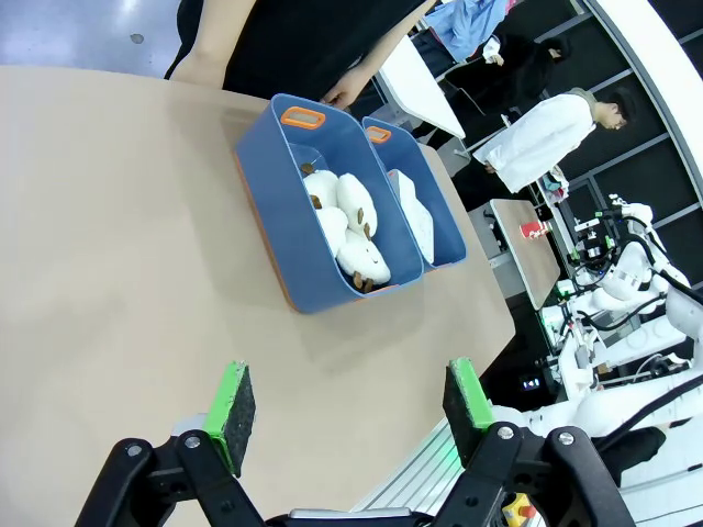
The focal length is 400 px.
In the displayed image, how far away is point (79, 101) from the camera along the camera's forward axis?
0.341 meters

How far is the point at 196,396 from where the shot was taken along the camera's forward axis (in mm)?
340

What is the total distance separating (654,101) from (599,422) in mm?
3794

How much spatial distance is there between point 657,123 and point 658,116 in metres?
0.072

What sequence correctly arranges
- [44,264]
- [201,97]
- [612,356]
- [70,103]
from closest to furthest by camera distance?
[44,264]
[70,103]
[201,97]
[612,356]

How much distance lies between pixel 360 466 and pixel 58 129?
0.518 metres

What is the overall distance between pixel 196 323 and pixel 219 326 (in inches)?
1.03

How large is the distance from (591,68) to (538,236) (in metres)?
2.557

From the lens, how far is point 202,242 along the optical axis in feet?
1.362

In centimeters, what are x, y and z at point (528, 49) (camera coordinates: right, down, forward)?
(126.8, -156.7, 234.6)

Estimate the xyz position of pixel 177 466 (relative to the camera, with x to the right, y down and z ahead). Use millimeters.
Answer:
(-46, 52, 90)

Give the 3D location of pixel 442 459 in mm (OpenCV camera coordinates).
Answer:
(145, 302, 574)

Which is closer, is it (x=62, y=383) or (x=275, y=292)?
(x=62, y=383)

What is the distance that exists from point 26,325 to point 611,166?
4308 millimetres

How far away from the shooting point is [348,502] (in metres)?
0.412

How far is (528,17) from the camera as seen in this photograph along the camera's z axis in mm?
3422

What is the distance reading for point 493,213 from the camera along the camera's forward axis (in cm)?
178.3

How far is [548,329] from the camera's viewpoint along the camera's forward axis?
1.701 meters

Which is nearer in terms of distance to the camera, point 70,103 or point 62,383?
point 62,383

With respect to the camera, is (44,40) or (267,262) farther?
(44,40)

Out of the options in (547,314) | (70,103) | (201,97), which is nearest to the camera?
(70,103)

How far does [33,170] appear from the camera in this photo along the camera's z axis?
0.283 m

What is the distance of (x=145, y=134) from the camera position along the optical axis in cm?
40.1
